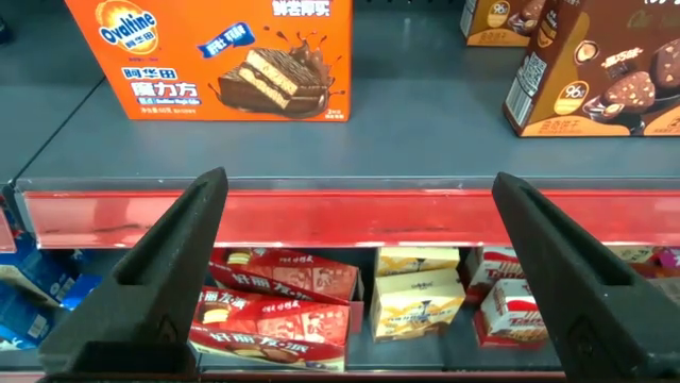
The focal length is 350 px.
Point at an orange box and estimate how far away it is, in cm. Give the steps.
Pixel: (223, 60)
Edges: (98, 60), (350, 60)
Span in the image = 350 − 98 = 252 px
True span ≈ 19.4 cm
Depth = focal length × true span / span in the image = 350 × 19.4 / 252 = 26.9 cm
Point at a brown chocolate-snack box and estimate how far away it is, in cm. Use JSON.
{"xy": [596, 88], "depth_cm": 23.5}
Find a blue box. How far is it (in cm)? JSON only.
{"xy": [32, 271], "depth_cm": 55.1}
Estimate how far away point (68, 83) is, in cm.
33.4
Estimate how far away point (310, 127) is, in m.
0.290
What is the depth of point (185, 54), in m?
0.263
